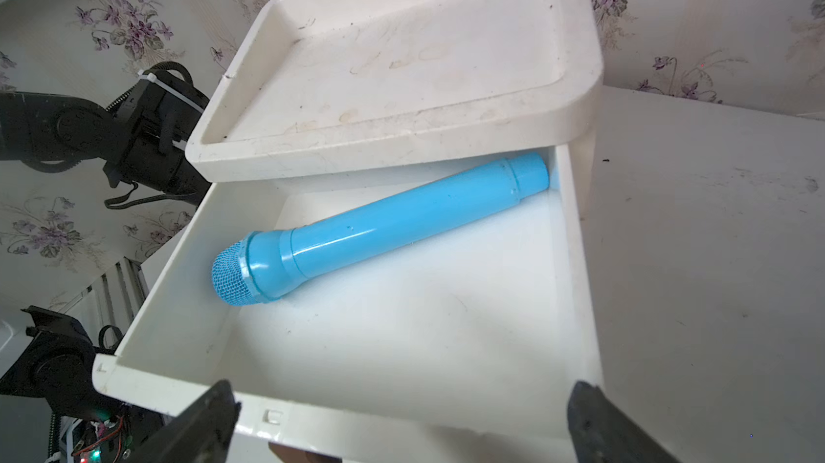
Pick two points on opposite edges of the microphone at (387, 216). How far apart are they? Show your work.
Real size ≈ 22.6 cm
Edge pixels: (213, 285), (539, 157)
Apparent size = √((539 - 213)² + (285 - 157)²) = 350 px
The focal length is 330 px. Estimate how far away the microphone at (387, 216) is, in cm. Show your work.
Depth = focal length · real size / apparent size = 330 · 22.6 / 350 = 21.3 cm
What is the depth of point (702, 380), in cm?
26.7
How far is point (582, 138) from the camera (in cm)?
16.2
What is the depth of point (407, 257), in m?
0.22
